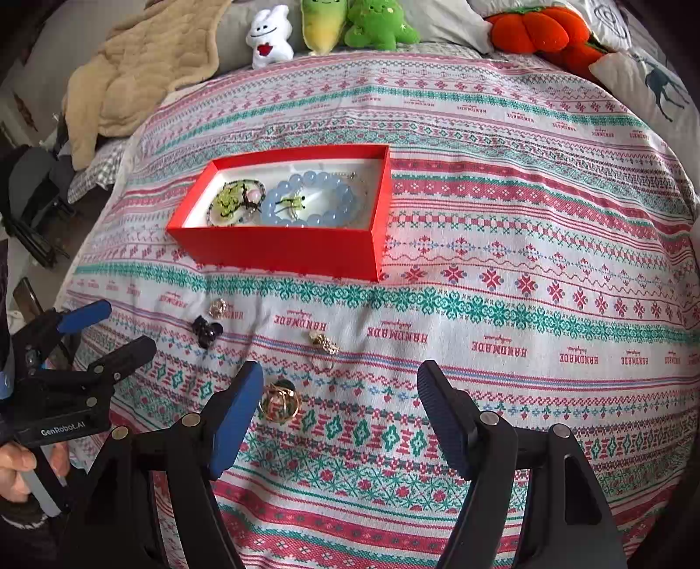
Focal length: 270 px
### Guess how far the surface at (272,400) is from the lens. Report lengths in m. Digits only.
0.173

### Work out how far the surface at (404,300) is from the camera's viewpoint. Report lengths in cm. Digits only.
17.4

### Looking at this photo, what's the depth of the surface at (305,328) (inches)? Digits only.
7.5

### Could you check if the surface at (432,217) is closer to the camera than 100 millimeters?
no

